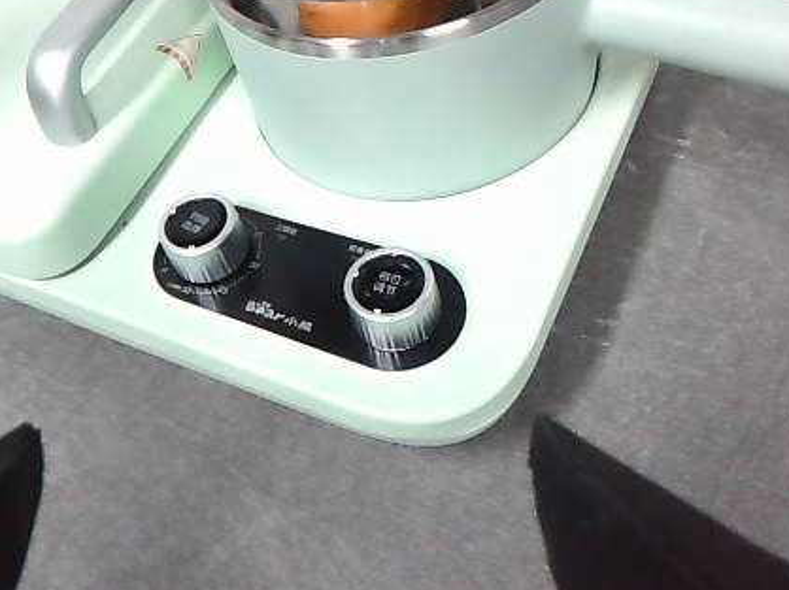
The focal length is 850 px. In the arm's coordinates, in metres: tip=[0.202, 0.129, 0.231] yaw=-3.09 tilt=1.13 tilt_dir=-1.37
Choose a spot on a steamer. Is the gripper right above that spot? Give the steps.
Steamer: pixel (421, 78)
Going straight down, the gripper lands: below the image
Error right in the image ≈ 0.023 m
Error up in the image ≈ 0.182 m
Image right, in the arm's axes = (cos(yaw), sin(yaw)) = (cos(-3.09), sin(-3.09)) = (-0.999, -0.052)
Image up, in the arm's axes = (-sin(yaw), cos(yaw)) = (0.052, -0.999)
Move = error right × image right + error up × image up = 0.023 × (-0.999, -0.052) + 0.182 × (0.052, -0.999) = (-0.014, -0.183) m
Target = tip + move = (0.202, 0.129) + (-0.014, -0.183) = (0.188, -0.054) m
Distance to move = √((-0.014)² + (-0.183)²) = 0.184 m
Lined up (within 0.02 m)? 0.184 ≥ 0.02, so no
